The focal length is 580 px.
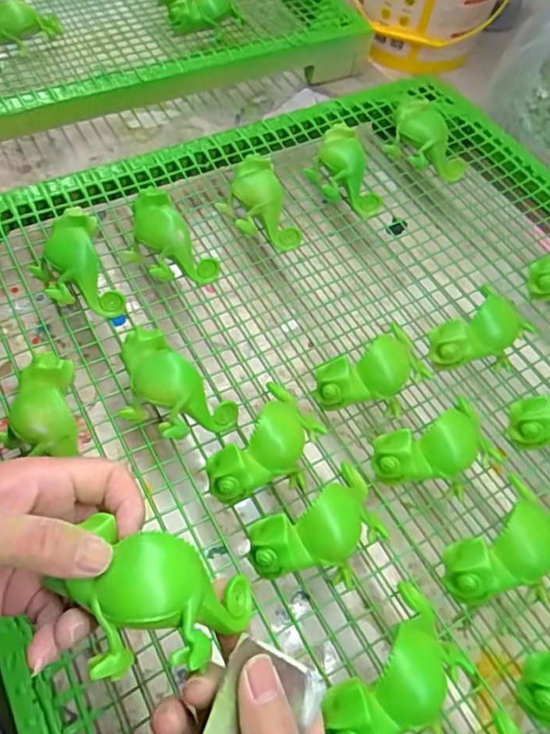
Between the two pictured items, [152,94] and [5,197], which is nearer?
[5,197]

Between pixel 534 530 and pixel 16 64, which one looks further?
pixel 16 64

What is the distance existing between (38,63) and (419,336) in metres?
0.519

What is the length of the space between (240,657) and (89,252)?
0.308 m

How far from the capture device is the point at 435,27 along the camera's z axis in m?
0.707

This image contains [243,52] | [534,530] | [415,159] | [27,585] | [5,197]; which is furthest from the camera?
[243,52]

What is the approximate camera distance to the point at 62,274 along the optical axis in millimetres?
433

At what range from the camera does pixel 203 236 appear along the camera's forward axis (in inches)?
20.22

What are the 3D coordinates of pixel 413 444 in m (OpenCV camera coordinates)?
(0.092, 0.051, 0.392)

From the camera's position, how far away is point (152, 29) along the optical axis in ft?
2.216

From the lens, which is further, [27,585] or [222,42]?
[222,42]

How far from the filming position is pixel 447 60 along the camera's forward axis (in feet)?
2.474

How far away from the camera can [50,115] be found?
0.565 meters

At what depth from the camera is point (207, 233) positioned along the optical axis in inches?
20.26

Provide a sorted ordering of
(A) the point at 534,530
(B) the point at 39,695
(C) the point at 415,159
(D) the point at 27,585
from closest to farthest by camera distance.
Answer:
(D) the point at 27,585, (B) the point at 39,695, (A) the point at 534,530, (C) the point at 415,159

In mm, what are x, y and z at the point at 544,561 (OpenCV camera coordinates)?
(164, 117, 364)

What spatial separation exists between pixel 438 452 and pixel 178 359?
0.611ft

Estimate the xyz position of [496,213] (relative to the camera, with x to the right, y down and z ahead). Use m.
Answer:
(0.217, -0.150, 0.562)

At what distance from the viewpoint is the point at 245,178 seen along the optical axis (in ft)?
1.653

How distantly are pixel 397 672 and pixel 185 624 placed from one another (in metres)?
0.131

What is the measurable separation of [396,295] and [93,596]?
35.7 centimetres

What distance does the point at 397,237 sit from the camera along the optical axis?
21.17 inches

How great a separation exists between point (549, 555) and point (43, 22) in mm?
689
